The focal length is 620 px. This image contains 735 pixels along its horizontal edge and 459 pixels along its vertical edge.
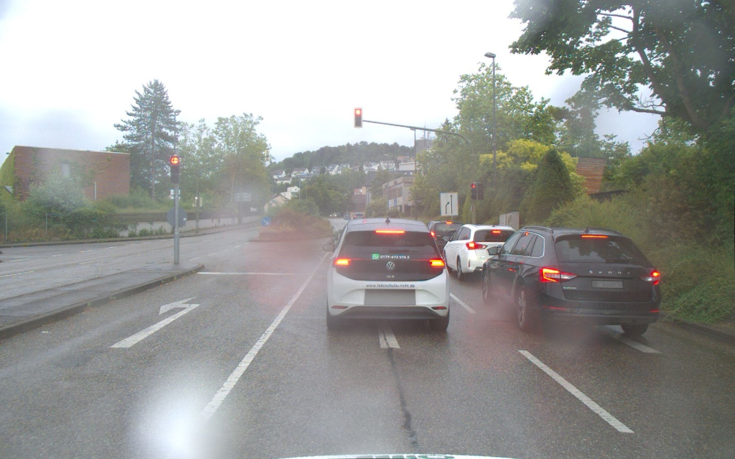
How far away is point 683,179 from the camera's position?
13.6m

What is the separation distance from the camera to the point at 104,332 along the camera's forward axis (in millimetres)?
8354

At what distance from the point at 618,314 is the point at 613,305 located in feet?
0.45

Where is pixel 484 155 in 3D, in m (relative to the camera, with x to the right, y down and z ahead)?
(9.51, -5.76, 52.84)

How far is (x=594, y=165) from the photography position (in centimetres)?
6433

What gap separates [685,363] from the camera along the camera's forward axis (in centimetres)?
709

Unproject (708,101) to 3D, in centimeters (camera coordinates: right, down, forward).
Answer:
(731, -259, 1347)

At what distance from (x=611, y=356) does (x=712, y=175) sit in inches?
271

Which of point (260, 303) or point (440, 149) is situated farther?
point (440, 149)

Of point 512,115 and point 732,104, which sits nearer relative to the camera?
point 732,104

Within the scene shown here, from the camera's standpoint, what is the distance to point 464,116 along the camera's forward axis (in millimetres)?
55576

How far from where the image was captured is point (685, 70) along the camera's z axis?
1319 centimetres

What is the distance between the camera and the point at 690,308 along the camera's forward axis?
33.9 feet

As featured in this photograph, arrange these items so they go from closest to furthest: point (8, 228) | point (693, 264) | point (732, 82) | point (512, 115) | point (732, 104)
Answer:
point (693, 264) → point (732, 82) → point (732, 104) → point (8, 228) → point (512, 115)

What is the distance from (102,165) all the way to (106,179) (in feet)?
5.59

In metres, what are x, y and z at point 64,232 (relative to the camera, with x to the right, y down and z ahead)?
(-21.16, 0.45, 42.31)

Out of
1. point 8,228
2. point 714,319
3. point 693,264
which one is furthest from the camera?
point 8,228

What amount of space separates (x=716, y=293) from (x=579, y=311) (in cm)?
356

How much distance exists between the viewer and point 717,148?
11.6m

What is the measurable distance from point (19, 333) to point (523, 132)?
58.6 metres

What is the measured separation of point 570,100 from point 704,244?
6.83 metres

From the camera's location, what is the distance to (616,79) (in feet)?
58.5

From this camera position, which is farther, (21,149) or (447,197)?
(21,149)
